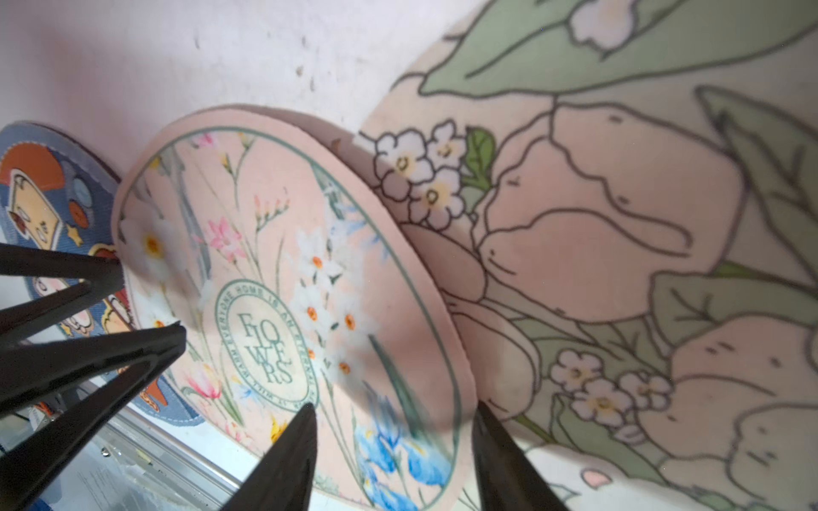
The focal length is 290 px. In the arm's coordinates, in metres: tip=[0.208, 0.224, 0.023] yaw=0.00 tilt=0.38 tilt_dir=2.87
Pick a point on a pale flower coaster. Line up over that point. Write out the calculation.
Pale flower coaster: at (274, 282)
Going straight down, the gripper lands at: (411, 391)
Error right in the picture ≈ -0.056 m
Error up in the picture ≈ 0.032 m
Picture right, in the arm's axes = (cos(yaw), sin(yaw)) = (cos(0.00), sin(0.00)) = (1.000, 0.000)
Picture up, in the arm's axes = (-sin(yaw), cos(yaw)) = (0.000, 1.000)
Move = error right × picture right + error up × picture up = -0.056 × (1.000, 0.000) + 0.032 × (0.000, 1.000) = (-0.056, 0.032) m
New position = tip + move = (0.208, 0.224) + (-0.056, 0.032) = (0.152, 0.256) m
Length of the move = √((-0.056)² + 0.032²) = 0.064 m
Lined up already (within 0.02 m)? 0.064 ≥ 0.02, so no
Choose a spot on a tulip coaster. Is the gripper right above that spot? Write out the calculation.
Tulip coaster: at (597, 230)
Going straight down, the gripper lands at: (411, 391)
Error right in the picture ≈ 0.045 m
Error up in the picture ≈ 0.062 m
Picture right, in the arm's axes = (cos(yaw), sin(yaw)) = (cos(0.00), sin(0.00)) = (1.000, 0.000)
Picture up, in the arm's axes = (-sin(yaw), cos(yaw)) = (0.000, 1.000)
Move = error right × picture right + error up × picture up = 0.045 × (1.000, 0.000) + 0.062 × (0.000, 1.000) = (0.045, 0.062) m
New position = tip + move = (0.208, 0.224) + (0.045, 0.062) = (0.253, 0.286) m
Length of the move = √(0.045² + 0.062²) = 0.077 m
Lined up (within 0.02 m)? 0.077 ≥ 0.02, so no
